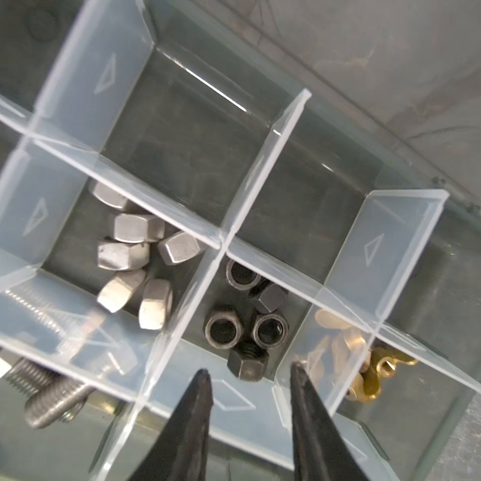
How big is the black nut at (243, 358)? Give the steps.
True size ≈ 2.1 cm
Endpoints: (231, 350), (264, 373)
Apparent size = √((264 - 231)² + (373 - 350)²) = 40 px
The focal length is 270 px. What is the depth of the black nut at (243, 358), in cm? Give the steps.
Depth = focal length · true size / apparent size = 270 · 2.1 / 40 = 14.2 cm
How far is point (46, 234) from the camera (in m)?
0.13
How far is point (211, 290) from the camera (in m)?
0.16
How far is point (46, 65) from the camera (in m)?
0.13
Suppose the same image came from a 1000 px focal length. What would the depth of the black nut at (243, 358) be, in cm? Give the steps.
Depth = focal length · true size / apparent size = 1000 · 2.1 / 40 = 52.5 cm
